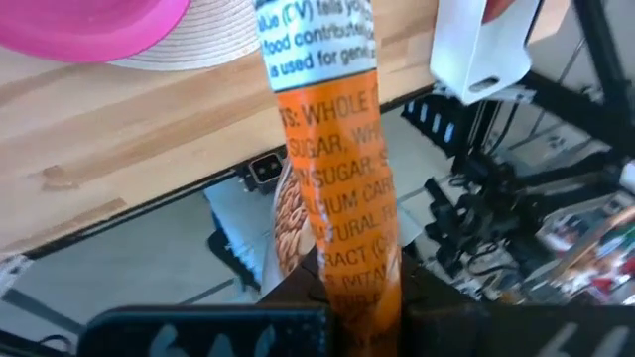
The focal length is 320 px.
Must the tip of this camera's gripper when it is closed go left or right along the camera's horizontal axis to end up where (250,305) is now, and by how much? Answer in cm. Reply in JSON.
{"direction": "left", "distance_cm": 1.8}

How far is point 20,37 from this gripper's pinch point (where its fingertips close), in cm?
29.9

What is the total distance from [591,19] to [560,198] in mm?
377

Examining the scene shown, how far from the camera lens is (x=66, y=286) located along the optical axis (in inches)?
56.30

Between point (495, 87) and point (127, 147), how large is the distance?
0.527 meters

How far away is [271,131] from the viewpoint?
1.466ft

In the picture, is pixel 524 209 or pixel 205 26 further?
pixel 524 209

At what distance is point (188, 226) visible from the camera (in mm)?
1532

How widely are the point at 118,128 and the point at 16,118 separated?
3.18 inches

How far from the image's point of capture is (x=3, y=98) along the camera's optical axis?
0.281 metres

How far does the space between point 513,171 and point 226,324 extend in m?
0.822

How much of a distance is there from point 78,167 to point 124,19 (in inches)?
6.97

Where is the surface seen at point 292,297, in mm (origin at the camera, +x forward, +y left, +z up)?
(61, 5, -22)

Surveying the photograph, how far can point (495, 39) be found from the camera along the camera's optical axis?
0.493 m

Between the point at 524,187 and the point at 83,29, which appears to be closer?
the point at 83,29

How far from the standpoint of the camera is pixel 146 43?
0.280 meters

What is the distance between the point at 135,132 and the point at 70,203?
122 mm

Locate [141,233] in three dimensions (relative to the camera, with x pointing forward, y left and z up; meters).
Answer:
(1.434, 0.804, -0.232)

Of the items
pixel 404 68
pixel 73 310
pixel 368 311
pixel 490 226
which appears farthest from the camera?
pixel 73 310

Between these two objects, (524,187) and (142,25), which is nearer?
(142,25)

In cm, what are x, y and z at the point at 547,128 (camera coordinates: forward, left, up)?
(334.9, -238.7, 56.3)

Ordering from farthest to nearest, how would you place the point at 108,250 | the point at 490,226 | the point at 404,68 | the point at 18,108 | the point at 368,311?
the point at 108,250, the point at 490,226, the point at 404,68, the point at 18,108, the point at 368,311

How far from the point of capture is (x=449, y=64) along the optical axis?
0.469 metres

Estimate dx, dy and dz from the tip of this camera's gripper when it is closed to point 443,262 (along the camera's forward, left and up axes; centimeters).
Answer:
(54.3, -23.9, -14.5)

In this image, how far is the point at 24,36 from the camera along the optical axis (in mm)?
242

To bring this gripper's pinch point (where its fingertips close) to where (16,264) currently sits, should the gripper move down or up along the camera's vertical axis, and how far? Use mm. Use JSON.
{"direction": "down", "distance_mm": 82}

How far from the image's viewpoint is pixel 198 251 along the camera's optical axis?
1687 millimetres
